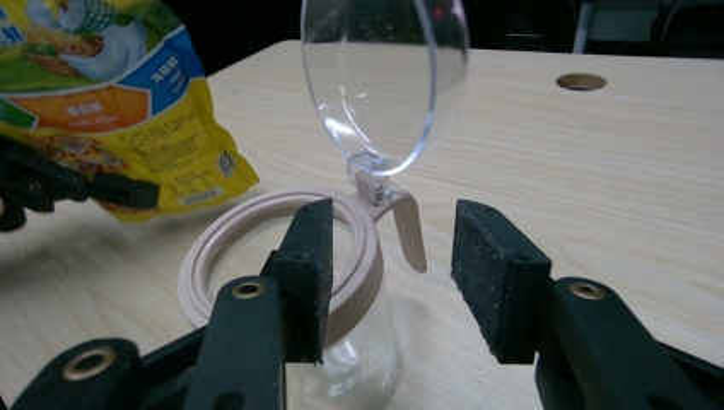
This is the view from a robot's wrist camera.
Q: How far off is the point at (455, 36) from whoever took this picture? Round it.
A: Approximately 11 cm
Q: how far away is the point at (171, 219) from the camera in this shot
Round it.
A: Approximately 33 cm
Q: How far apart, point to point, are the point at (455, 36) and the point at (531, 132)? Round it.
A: Approximately 28 cm
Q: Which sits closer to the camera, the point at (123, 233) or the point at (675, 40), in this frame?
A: The point at (123, 233)
